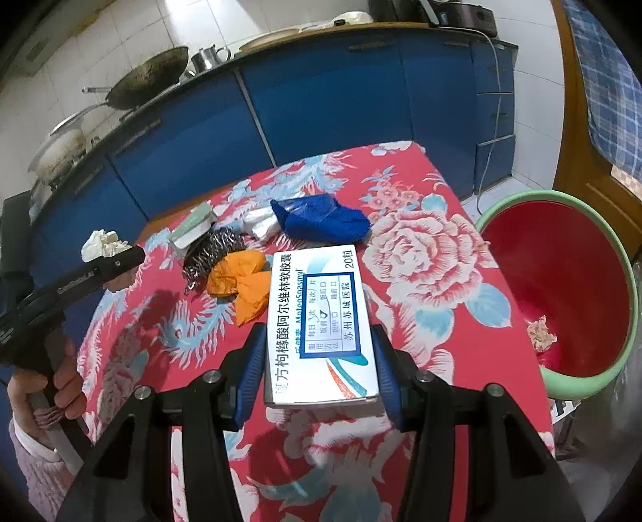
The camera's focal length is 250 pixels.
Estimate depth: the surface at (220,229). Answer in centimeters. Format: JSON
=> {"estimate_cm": 23.8}
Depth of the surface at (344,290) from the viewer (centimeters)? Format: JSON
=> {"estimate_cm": 12.5}
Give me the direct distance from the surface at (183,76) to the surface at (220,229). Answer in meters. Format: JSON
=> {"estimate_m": 0.956}
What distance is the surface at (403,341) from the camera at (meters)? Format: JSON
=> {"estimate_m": 0.149}
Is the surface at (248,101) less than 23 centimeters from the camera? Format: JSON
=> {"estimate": false}
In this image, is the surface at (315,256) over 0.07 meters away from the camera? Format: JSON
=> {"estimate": true}
